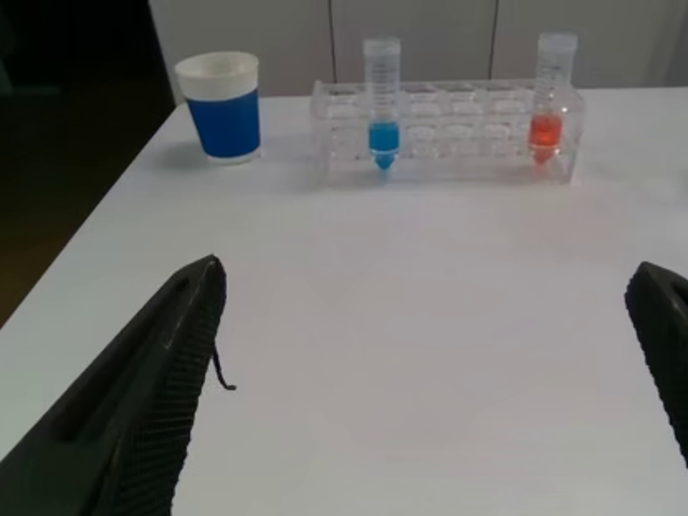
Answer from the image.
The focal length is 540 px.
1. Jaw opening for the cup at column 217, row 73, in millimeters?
63 millimeters
